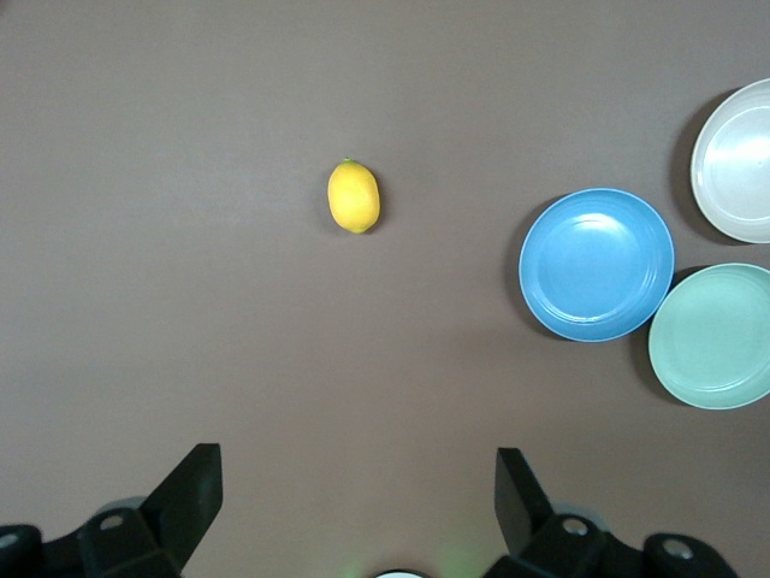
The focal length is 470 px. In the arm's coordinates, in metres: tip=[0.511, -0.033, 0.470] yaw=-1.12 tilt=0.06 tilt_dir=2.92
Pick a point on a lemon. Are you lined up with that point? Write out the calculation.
Lemon: at (354, 195)
Where the gripper would land: (393, 294)
Gap right in the image ≈ -0.042 m
Gap up in the image ≈ 0.127 m
Image right, in the arm's axes = (cos(yaw), sin(yaw)) = (cos(-1.12), sin(-1.12)) = (0.436, -0.900)
Image up, in the arm's axes = (-sin(yaw), cos(yaw)) = (0.900, 0.436)
Move = gap right × image right + gap up × image up = -0.042 × (0.436, -0.900) + 0.127 × (0.900, 0.436) = (0.096, 0.093) m
New position = tip + move = (0.511, -0.033) + (0.096, 0.093) = (0.607, 0.060) m
Distance to move = √(0.096² + 0.093²) = 0.134 m
Lined up (within 0.02 m)? 0.134 ≥ 0.02, so no
